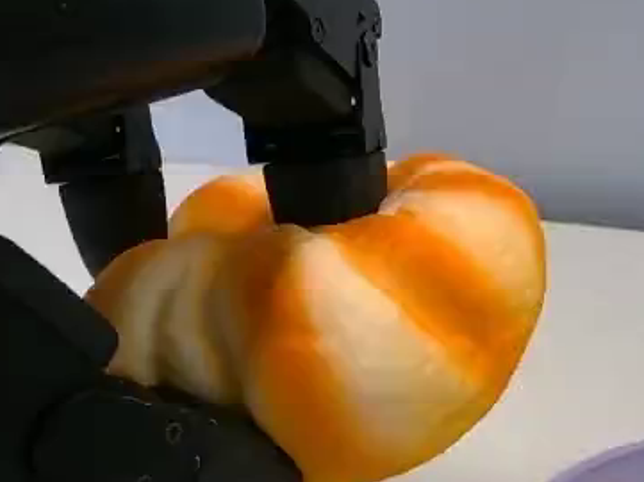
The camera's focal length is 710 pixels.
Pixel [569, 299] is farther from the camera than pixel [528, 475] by 83mm.
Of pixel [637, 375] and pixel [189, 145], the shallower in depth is pixel [637, 375].
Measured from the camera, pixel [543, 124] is 404mm away.
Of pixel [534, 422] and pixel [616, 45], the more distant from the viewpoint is pixel [616, 45].
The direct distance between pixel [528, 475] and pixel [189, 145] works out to 368mm.
